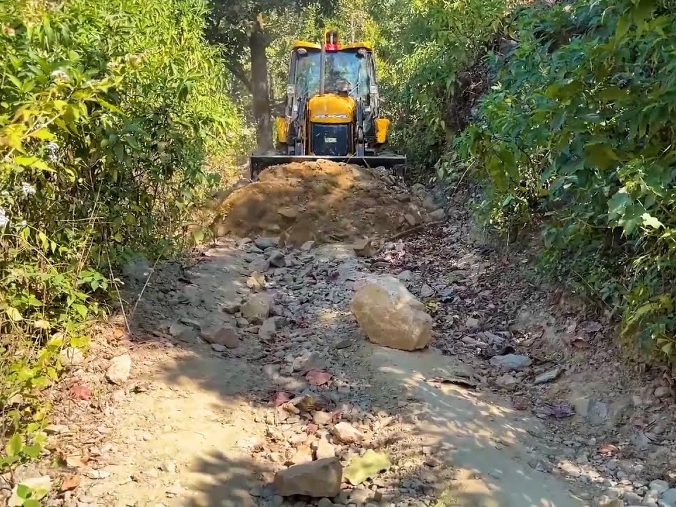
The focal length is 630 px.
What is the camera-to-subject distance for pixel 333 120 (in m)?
9.04

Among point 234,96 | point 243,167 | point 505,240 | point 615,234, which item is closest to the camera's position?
point 615,234

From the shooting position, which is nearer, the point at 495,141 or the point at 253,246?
the point at 495,141

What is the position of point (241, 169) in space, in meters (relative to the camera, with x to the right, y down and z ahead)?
(-1.88, -1.65, 12.39)

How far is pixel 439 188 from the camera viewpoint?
8.45m

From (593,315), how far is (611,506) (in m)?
1.61

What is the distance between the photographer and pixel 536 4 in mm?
6895

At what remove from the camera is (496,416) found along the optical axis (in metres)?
3.43

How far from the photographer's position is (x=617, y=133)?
122 inches

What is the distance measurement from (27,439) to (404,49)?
418 inches

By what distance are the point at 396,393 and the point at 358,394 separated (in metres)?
0.22

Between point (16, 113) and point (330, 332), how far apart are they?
2557mm

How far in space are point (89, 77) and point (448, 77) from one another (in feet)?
20.6

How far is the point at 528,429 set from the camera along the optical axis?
3.34 meters

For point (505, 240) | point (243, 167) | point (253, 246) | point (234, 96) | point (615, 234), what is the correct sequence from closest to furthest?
point (615, 234) → point (505, 240) → point (253, 246) → point (243, 167) → point (234, 96)

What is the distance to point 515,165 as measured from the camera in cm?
337

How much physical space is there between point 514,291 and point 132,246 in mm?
2874

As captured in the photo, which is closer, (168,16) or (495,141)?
(495,141)

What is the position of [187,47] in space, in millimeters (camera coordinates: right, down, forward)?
(-1332, -1832, 5660)

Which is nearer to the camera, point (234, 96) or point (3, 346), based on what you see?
point (3, 346)

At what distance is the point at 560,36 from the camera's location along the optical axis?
5.05 meters

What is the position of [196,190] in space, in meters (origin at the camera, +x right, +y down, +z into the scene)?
(-1.16, -0.52, 5.22)

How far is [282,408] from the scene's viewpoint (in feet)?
11.3
